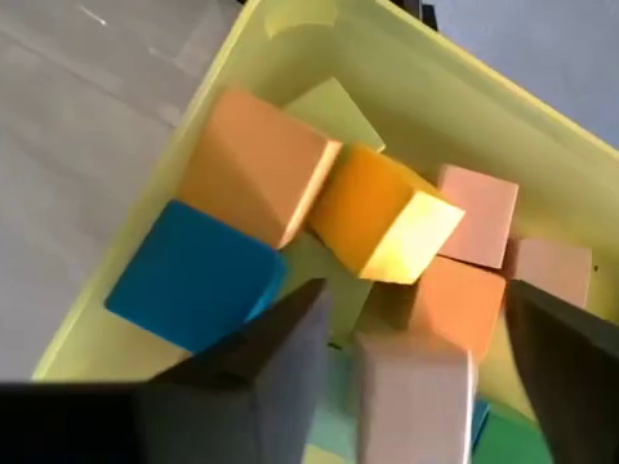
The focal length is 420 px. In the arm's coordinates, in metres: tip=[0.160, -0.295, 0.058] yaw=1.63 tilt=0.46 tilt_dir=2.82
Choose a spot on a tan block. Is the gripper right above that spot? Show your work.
Tan block: at (413, 395)
Going straight down, the gripper lands at: (393, 297)
Error right in the image ≈ 0.003 m
Error up in the image ≈ -0.025 m
Image right, in the arm's axes = (cos(yaw), sin(yaw)) = (cos(1.63), sin(1.63)) = (-0.059, 0.998)
Image up, in the arm's axes = (-sin(yaw), cos(yaw)) = (-0.998, -0.059)
Move = error right × image right + error up × image up = 0.003 × (-0.059, 0.998) + (-0.025) × (-0.998, -0.059) = (0.025, 0.004) m
New position = tip + move = (0.160, -0.295) + (0.025, 0.004) = (0.185, -0.291) m
Length of the move = √(0.025² + 0.004²) = 0.025 m
Lined up (within 0.02 m)? 0.025 ≥ 0.02, so no
